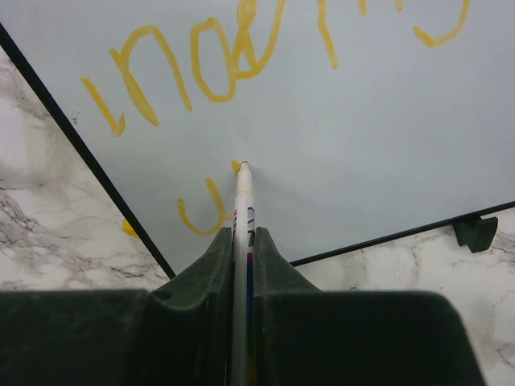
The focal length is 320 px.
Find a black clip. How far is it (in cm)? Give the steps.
Position in the image: (475, 231)
Edge pixels: (456, 238), (496, 229)
Apparent size = √((496 − 456)² + (238 − 229)²) = 41 px
True size ≈ 2.9 cm
Depth = focal length × true size / apparent size = 320 × 2.9 / 41 = 22.6 cm
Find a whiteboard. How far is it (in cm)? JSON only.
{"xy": [368, 117], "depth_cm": 17.4}
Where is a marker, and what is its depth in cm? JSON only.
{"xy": [244, 224], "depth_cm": 14.1}
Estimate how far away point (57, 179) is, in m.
0.285
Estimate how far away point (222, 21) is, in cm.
13.8
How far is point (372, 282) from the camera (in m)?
0.253
